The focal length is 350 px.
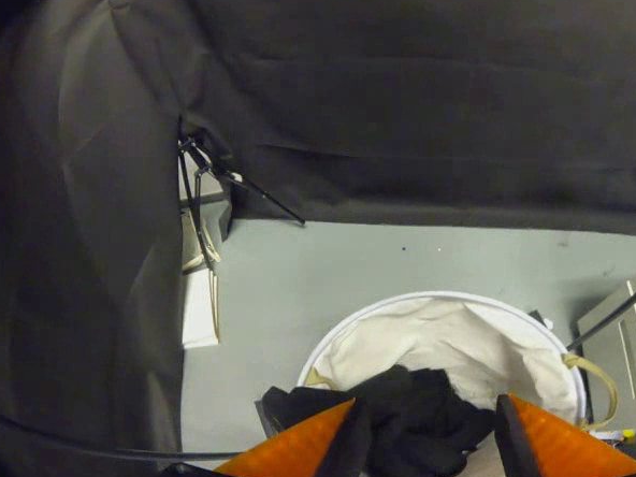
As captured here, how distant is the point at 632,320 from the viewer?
48.0 cm

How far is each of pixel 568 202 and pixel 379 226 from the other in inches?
25.27

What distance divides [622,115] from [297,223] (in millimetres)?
1092

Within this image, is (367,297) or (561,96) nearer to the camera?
(561,96)

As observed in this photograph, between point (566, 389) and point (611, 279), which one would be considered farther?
point (611, 279)

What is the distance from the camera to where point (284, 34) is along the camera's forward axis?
25.82 inches

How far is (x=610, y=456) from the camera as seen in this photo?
0.06 meters

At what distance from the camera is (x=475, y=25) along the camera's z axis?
541 mm

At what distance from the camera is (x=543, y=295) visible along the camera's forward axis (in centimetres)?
84.6

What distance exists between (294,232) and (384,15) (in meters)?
0.81

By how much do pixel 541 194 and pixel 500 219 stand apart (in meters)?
0.17

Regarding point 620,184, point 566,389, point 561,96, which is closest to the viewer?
point 566,389

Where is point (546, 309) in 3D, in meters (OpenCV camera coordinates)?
(0.650, 0.240, 0.814)

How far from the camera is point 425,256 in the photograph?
1.02m

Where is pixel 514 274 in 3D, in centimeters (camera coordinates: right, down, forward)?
(59.1, 12.5, 91.6)

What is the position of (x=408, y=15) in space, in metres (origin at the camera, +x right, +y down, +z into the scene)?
(0.137, -0.535, 0.565)

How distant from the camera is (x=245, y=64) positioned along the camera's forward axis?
0.74m

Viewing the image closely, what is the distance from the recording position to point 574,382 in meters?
0.35

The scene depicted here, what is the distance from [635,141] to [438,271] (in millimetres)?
764

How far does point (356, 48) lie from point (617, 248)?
3.783 ft

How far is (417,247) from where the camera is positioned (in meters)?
1.05

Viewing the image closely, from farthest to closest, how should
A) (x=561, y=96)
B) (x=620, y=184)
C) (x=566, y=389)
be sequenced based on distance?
(x=620, y=184)
(x=561, y=96)
(x=566, y=389)
